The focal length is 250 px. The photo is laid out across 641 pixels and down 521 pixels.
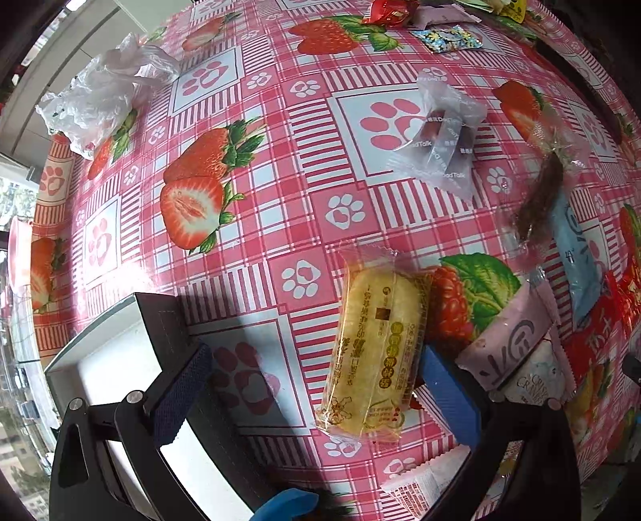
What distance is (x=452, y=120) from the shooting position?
0.092 meters

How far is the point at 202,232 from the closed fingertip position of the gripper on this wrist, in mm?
89

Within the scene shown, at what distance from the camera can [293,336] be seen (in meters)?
0.119

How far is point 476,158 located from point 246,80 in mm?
169

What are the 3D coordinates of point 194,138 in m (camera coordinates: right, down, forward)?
(-0.086, -0.097, 0.142)

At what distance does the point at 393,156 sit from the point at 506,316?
100 millimetres

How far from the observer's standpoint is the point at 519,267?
102mm

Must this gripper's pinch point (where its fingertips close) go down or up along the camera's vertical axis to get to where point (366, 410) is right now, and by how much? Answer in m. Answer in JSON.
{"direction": "down", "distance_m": 0.026}

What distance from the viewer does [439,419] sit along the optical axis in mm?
100

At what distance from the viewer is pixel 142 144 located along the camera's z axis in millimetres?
154

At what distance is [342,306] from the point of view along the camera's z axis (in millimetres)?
114

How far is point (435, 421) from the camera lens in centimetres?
10.3

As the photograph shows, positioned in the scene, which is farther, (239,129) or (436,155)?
(239,129)

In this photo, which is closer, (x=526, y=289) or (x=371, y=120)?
(x=526, y=289)

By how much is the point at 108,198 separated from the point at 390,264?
0.767 feet

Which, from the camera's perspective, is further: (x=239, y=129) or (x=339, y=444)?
(x=239, y=129)

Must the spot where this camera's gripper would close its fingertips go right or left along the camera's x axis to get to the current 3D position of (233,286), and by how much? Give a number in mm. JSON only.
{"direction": "left", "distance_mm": 43}

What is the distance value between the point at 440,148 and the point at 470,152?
16 millimetres

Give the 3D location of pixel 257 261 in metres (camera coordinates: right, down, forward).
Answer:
(-0.030, -0.006, 0.126)

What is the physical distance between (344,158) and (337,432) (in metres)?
0.139

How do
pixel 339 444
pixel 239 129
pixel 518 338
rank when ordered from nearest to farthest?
pixel 518 338 < pixel 339 444 < pixel 239 129

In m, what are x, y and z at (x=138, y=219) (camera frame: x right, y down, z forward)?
(-0.130, -0.040, 0.145)

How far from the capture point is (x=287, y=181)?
12.5 cm

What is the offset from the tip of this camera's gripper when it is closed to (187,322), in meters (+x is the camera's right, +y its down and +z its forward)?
(-0.076, -0.006, 0.001)

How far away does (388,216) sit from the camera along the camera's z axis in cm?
11.6

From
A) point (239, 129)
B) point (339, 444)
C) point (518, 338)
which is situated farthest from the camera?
point (239, 129)

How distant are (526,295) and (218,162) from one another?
0.194 m
